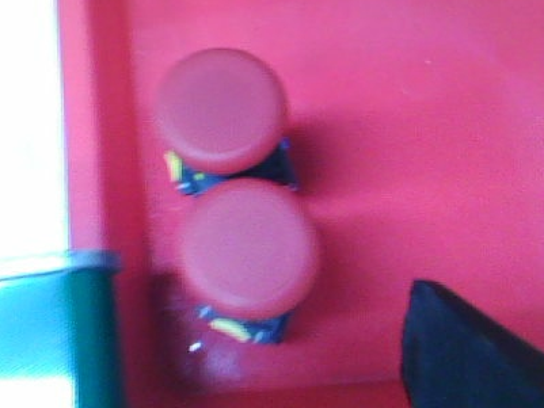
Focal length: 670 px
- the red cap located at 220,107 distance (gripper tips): 8.2 centimeters.
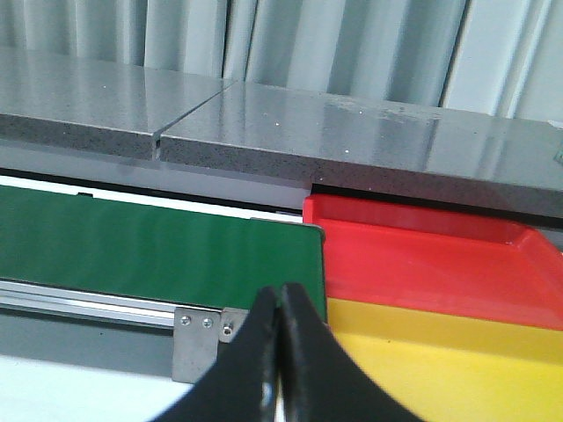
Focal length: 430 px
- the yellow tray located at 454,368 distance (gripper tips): 32.0 centimeters.
